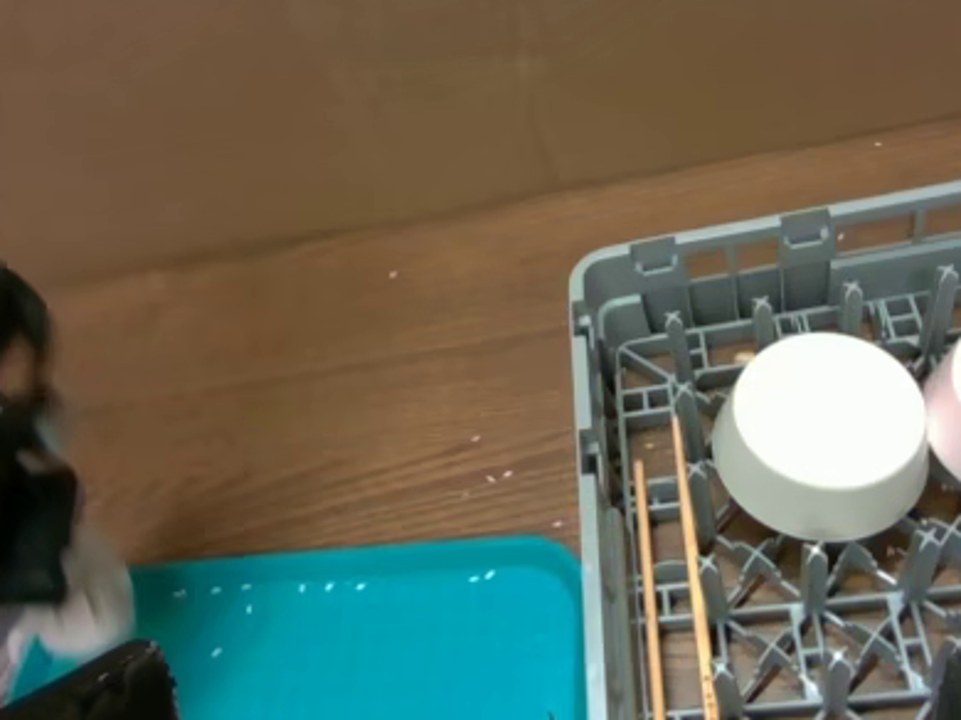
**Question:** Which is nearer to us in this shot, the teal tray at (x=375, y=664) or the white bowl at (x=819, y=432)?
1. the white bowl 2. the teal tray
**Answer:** 1. the white bowl

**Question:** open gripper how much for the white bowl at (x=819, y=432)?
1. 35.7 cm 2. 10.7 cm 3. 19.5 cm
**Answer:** 2. 10.7 cm

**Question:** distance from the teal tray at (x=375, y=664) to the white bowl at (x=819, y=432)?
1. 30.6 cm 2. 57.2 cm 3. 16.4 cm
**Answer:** 1. 30.6 cm

